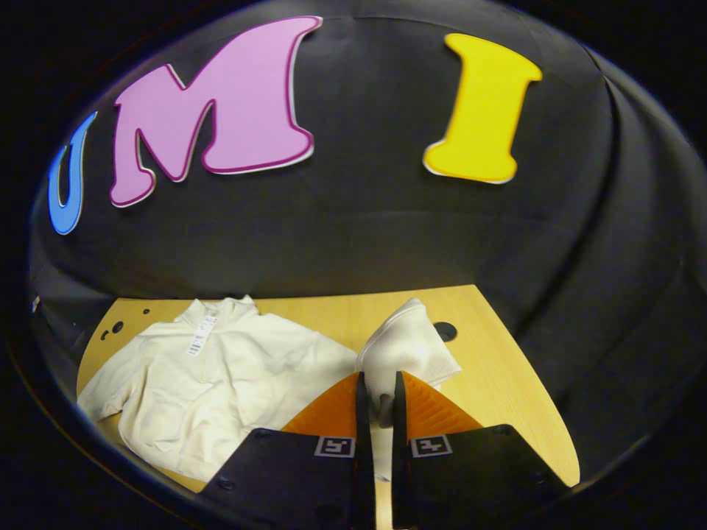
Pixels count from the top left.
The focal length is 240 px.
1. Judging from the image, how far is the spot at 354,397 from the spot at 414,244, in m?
0.342 m or so.
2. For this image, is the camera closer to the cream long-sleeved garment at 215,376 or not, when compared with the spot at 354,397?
No
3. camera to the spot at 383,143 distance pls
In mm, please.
I'd say 270 mm.
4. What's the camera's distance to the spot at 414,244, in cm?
The depth is 40.7 cm.
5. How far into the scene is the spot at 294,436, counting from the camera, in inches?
It's 2.6 in away.
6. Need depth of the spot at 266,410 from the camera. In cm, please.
26.2 cm or so.
